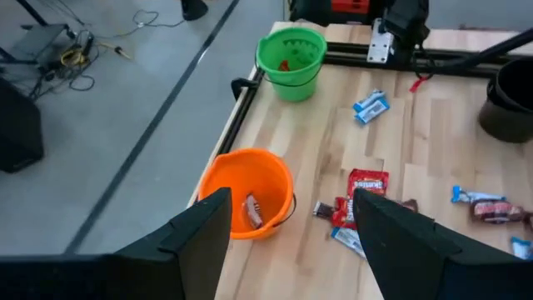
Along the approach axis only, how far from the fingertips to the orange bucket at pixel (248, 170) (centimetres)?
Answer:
40.5 cm.
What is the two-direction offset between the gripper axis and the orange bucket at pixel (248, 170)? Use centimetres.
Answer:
Left 5.3 cm and down 16.5 cm.
